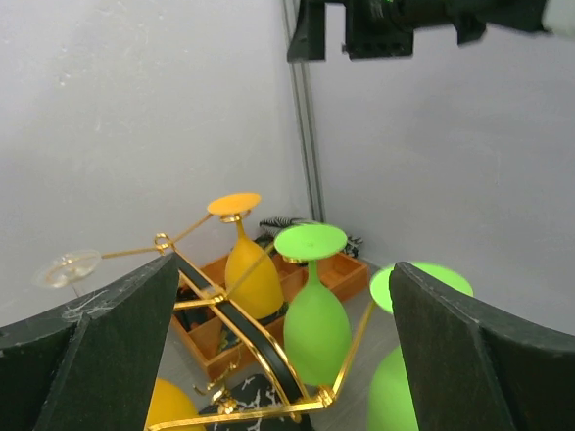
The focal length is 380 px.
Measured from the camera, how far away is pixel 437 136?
0.649m

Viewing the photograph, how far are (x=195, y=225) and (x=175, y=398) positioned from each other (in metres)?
0.479

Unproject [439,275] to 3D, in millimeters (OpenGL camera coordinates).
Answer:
(124, -49, -311)

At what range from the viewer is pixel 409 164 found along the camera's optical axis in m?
0.717

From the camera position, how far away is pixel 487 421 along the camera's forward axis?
0.077 metres

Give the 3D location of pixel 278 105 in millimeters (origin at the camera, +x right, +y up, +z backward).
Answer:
(-19, 242, -847)

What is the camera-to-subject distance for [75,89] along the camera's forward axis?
0.604 m

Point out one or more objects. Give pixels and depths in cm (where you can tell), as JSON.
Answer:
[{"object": "rack", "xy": [255, 343], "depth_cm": 29.4}, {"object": "green glass", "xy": [315, 313]}]

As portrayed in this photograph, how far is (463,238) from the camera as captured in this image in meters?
0.683

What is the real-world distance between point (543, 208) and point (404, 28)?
1.235 ft

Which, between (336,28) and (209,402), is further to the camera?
(336,28)

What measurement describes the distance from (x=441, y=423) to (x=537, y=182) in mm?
560

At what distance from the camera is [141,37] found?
641 millimetres

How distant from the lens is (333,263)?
799mm

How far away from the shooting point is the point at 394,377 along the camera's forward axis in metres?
0.325

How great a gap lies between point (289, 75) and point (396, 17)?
0.531 meters

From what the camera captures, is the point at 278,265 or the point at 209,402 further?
the point at 278,265

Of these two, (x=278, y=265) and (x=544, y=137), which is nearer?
(x=544, y=137)
